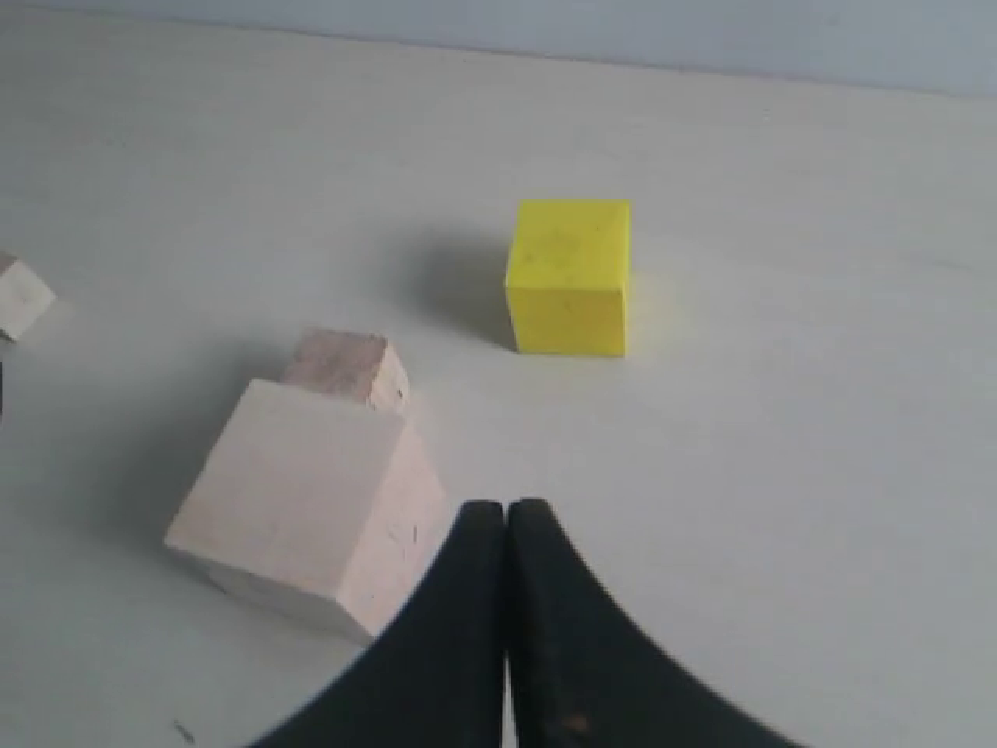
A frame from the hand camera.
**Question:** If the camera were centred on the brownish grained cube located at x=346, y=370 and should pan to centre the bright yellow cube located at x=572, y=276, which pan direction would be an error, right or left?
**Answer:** Left

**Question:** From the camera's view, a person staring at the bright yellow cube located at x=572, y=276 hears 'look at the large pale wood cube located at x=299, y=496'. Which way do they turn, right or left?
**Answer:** Left

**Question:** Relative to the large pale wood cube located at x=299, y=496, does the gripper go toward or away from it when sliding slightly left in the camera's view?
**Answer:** Toward

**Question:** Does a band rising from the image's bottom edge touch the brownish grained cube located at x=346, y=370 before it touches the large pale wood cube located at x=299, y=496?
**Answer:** No

